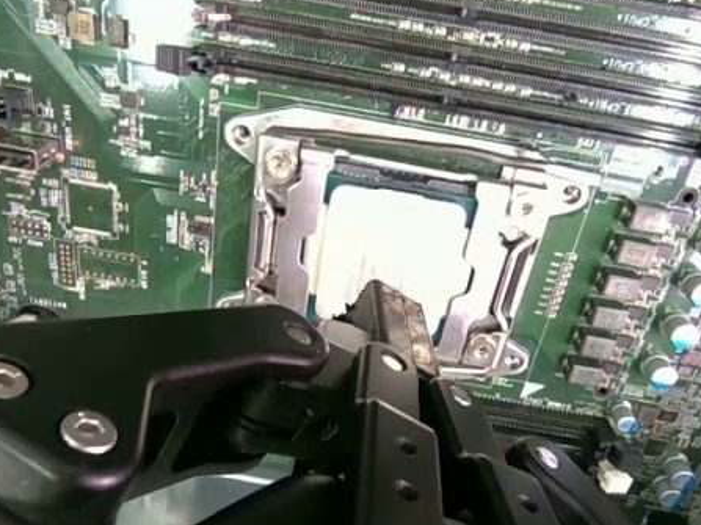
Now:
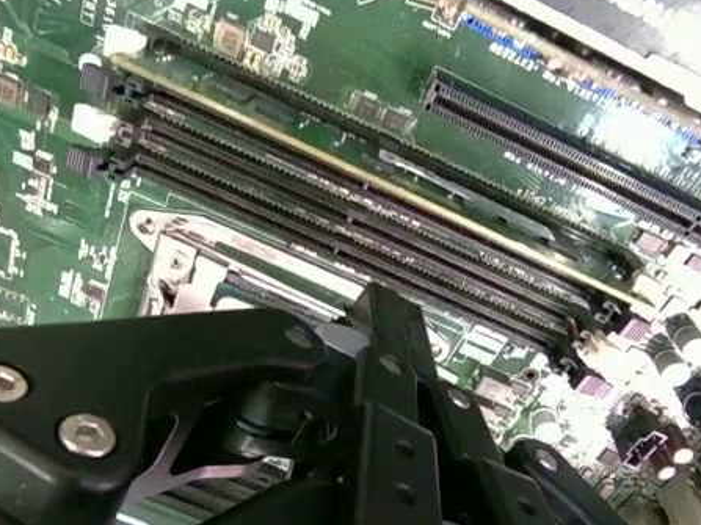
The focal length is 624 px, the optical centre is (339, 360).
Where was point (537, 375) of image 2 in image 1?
[696, 195]
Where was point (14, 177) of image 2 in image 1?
[105, 122]
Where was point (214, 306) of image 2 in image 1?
[327, 202]
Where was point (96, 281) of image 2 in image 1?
[201, 215]
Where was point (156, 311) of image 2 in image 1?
[267, 228]
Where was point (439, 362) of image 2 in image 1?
[581, 209]
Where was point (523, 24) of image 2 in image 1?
out of view
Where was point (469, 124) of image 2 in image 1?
out of view
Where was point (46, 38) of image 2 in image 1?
out of view
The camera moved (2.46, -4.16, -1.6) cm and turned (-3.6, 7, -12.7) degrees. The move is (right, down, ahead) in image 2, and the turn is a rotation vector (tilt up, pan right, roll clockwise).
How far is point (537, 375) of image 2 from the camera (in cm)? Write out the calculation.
Match in image 1: (696, 195)
Lens distortion: small
Corrected for the turn = (696, 195) rotated by (3.6, -7, 12.7) degrees = (635, 235)
Disparity in y = 235 − 375 = -140 px
Pixels from centre = 235 − 360 = -125 px
Depth = (focal length × move down − pixels from centre × move ahead) / disparity = (624 × (-4.16) − (-125) × (-1.6)) / (-140) = (-2595.84 − 200) / (-140) = -2795.84 / (-140) = 20.0 cm
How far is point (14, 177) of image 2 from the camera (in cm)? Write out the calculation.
Match in image 1: (105, 122)
Lens distortion: small
Corrected for the turn = (105, 122) rotated by (3.6, -7, 12.7) degrees = (74, 4)
Disparity in y = 4 − 177 = -173 px
Pixels from centre = 4 − 360 = -356 px
Depth = (focal length × move down − pixels from centre × move ahead) / disparity = (624 × (-4.16) − (-356) × (-1.6)) / (-173) = (-2595.84 − 569.6) / (-173) = -3165.44 / (-173) = 18.3 cm
